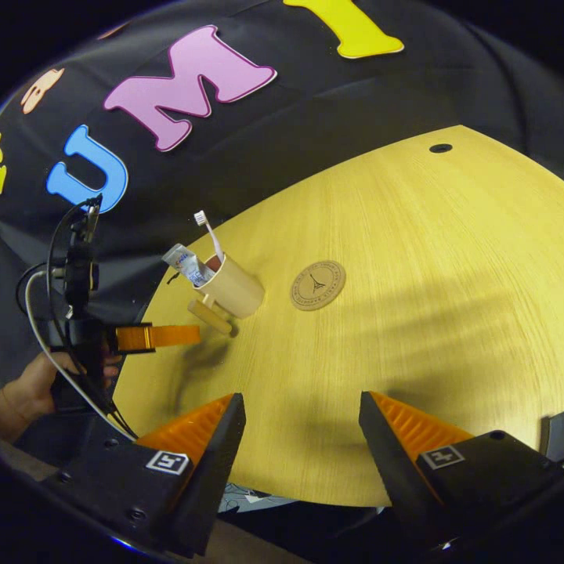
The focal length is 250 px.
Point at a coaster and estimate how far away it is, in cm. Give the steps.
Pixel: (317, 285)
Endpoints: (292, 303), (343, 267)
Size in the image = sqrt((343 - 292)^2 + (303 - 267)^2) = 62 px
True size ≈ 9.4 cm
Depth = focal length * true size / size in the image = 250 * 9.4 / 62 = 37.9 cm
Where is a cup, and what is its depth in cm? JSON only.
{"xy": [231, 288], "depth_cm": 37.7}
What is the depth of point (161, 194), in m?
0.65
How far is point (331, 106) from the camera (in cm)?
44.6
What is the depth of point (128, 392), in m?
0.55
